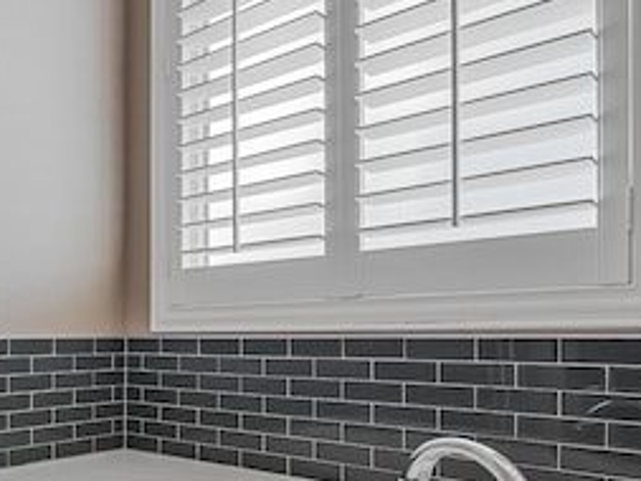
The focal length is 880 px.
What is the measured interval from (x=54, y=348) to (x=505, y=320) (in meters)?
1.08

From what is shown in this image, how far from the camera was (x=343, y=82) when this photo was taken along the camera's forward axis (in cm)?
197

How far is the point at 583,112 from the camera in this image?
166cm

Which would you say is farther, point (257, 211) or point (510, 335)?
point (257, 211)

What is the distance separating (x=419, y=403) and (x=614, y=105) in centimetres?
65

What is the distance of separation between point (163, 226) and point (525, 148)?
3.07 ft

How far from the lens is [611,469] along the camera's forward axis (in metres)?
1.61

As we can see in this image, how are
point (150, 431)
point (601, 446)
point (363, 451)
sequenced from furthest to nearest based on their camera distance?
point (150, 431), point (363, 451), point (601, 446)

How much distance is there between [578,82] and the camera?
1.65m

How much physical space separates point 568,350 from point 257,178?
803 millimetres

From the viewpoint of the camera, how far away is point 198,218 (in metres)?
2.23

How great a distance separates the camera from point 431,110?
1.81 metres

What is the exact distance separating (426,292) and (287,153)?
1.52ft

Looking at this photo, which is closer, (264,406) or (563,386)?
(563,386)

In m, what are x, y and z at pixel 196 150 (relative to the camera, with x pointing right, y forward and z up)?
(-0.32, 2.25, 0.23)

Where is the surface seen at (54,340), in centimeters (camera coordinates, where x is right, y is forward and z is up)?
(-67, 213, -25)

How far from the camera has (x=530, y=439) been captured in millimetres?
1702

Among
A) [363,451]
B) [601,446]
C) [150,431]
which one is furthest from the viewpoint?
[150,431]

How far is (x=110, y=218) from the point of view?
7.57 feet

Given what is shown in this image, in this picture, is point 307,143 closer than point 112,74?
Yes

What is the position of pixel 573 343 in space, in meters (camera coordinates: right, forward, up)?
(0.43, 1.67, -0.19)

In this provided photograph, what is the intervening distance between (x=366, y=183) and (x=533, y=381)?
522 mm

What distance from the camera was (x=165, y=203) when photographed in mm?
2267
